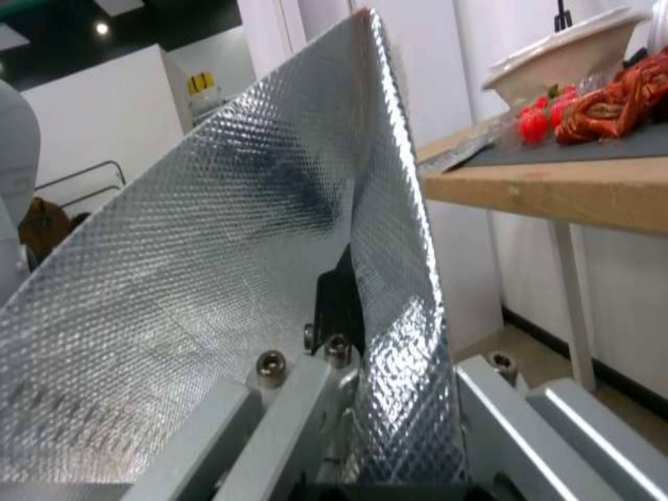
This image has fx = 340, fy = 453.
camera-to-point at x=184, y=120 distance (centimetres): 357
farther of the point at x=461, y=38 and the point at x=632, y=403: point at x=461, y=38
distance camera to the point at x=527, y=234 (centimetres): 128
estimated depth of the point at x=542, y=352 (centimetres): 130
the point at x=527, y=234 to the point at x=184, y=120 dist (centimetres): 342
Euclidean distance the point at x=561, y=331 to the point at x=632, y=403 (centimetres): 27
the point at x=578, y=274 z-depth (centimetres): 108
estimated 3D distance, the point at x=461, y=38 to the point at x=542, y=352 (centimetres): 98
